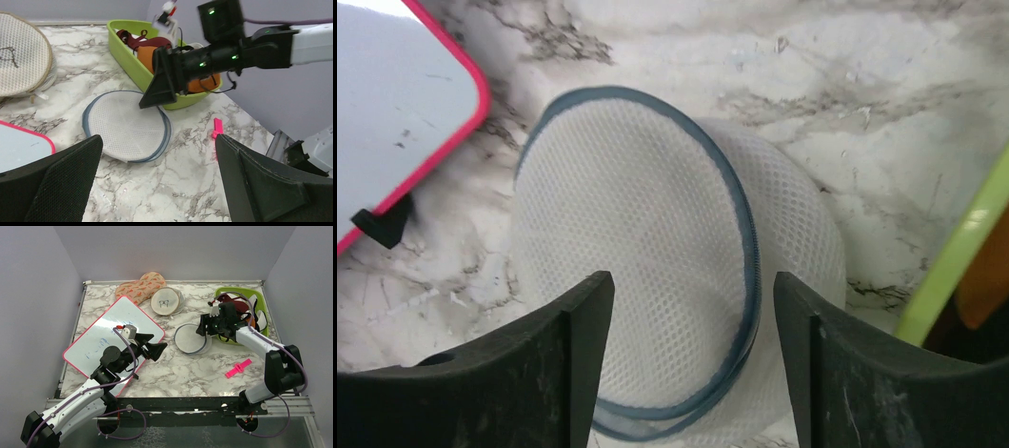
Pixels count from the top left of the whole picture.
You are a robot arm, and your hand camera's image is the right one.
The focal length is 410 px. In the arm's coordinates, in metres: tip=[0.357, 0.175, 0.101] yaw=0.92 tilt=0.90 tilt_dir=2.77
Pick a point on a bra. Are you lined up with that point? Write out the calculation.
Bra: pixel (632, 216)
Where the gripper would land if lowered straight down: (715, 268)
Gap right in the picture ≈ -0.048 m
Gap up in the picture ≈ 0.023 m
Picture right, in the arm's axes = (cos(yaw), sin(yaw)) = (cos(0.92), sin(0.92)) = (0.606, 0.796)
Picture up, in the arm's axes = (-sin(yaw), cos(yaw)) = (-0.796, 0.606)
Move = gap right × picture right + gap up × picture up = -0.048 × (0.606, 0.796) + 0.023 × (-0.796, 0.606) = (-0.047, -0.024) m
Goal = tip + move = (0.357, 0.175) + (-0.047, -0.024) = (0.310, 0.151) m
Length of the move = √((-0.047)² + (-0.024)²) = 0.053 m
Lined up (within 0.02 m)? 0.053 ≥ 0.02, so no
